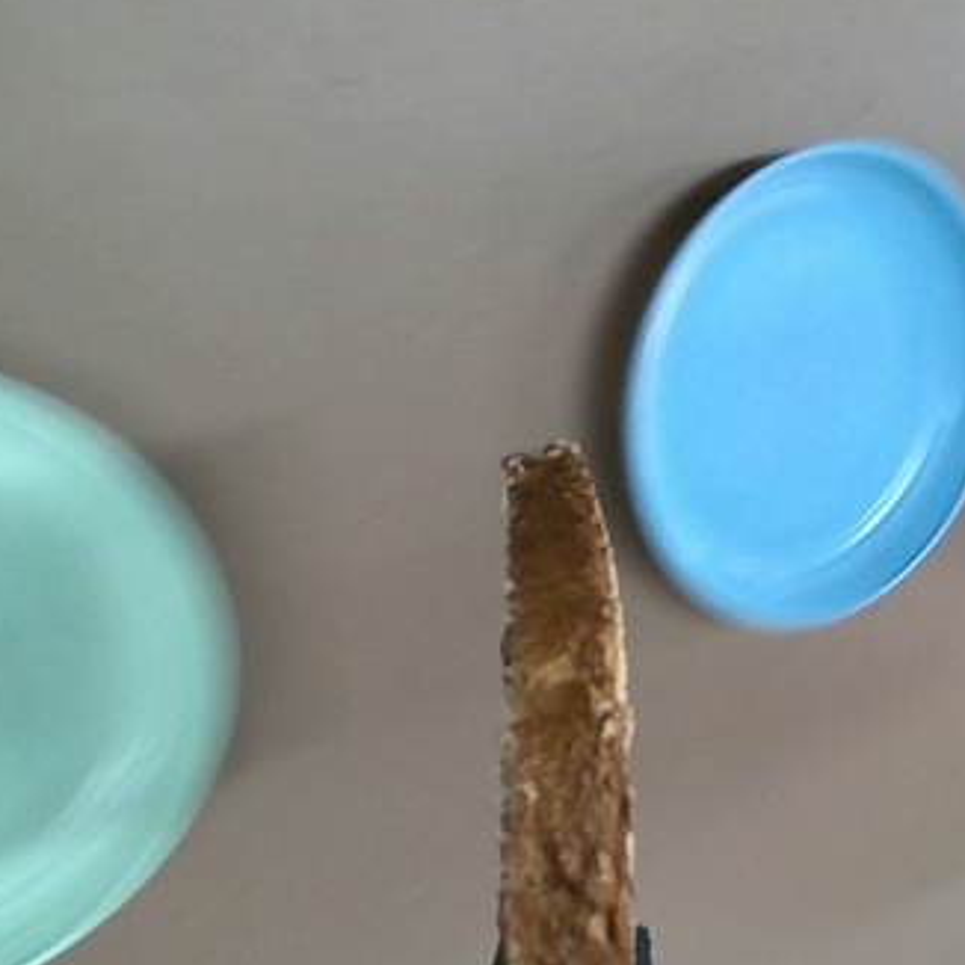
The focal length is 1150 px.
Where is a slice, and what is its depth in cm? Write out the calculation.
Position in the image: (566, 785)
Edges: (502, 747), (630, 749)
Size in the image = √((630 - 502)² + (749 - 747)²) = 128 px
True size ≈ 1.3 cm
Distance = focal length × true size / size in the image = 1150 × 1.3 / 128 = 11.7 cm
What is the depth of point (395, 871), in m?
0.45
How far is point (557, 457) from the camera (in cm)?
14.8
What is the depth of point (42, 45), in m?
0.31
